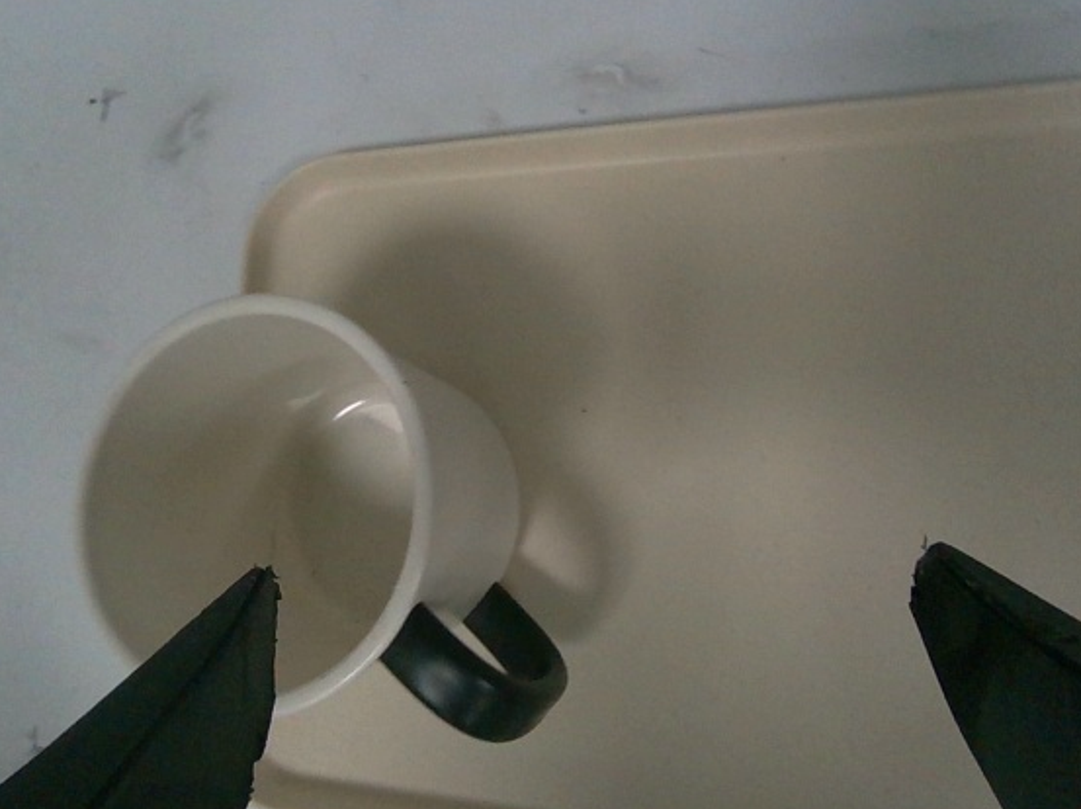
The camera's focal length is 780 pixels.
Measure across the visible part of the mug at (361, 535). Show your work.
True size ≈ 11.6 cm
Edge pixels: (101, 430), (509, 595)
Apparent size = √((509 - 101)² + (595 - 430)²) = 440 px
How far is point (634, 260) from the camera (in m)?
0.242
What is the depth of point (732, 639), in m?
0.217
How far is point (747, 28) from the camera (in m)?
0.246
